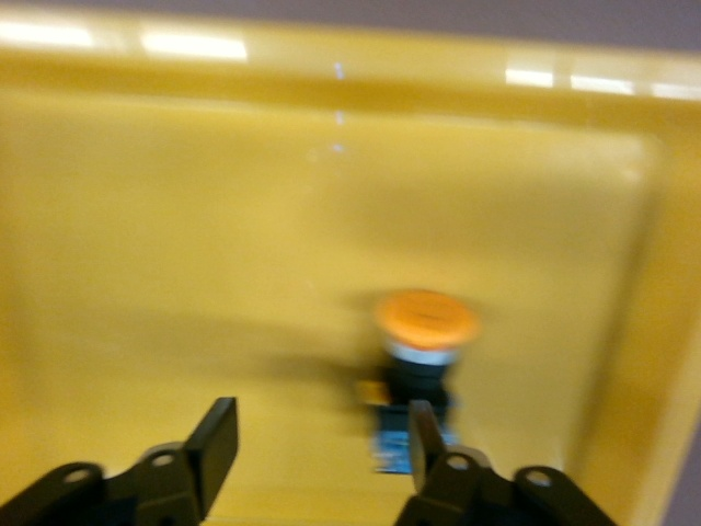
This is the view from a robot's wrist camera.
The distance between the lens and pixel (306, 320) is 19.6 cm.
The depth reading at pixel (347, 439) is 21.7 cm.
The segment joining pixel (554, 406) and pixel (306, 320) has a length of 13.4 cm.
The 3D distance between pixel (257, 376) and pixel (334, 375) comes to 3.7 cm.
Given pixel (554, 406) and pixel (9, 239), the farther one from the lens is pixel (554, 406).
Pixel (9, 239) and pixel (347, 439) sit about 18.2 cm from each other.
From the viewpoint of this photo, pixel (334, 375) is 20.5 cm away.
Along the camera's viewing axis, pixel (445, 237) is 18.6 cm out.
